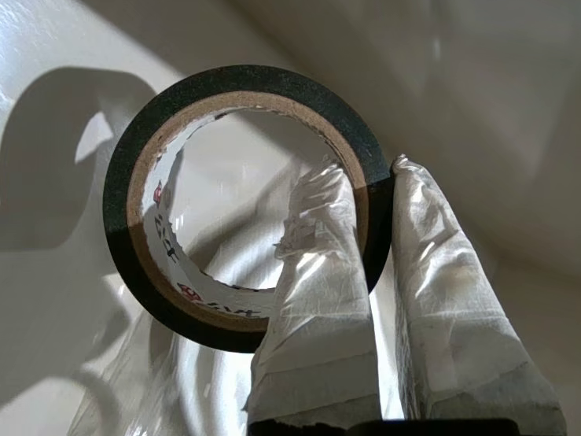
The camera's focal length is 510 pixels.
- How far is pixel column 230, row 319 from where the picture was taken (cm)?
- roughly 13.5 cm
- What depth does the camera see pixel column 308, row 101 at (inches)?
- roughly 4.7 in
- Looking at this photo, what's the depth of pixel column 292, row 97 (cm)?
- roughly 12.1 cm
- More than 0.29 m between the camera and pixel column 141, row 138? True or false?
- false
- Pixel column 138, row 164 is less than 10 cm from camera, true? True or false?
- false
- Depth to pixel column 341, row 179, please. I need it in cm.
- roughly 11.8 cm
